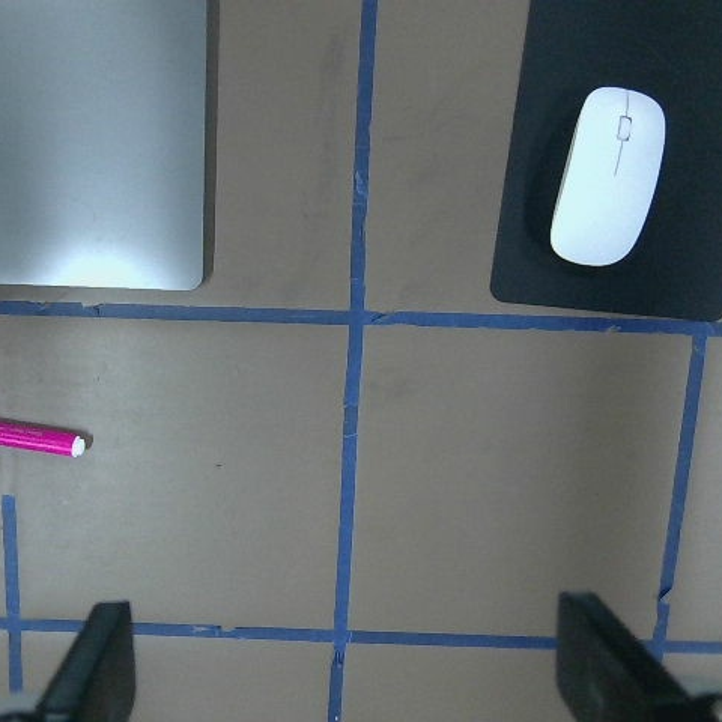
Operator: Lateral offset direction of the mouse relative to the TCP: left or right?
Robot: Right.
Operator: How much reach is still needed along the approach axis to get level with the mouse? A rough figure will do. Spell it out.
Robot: Twelve inches.
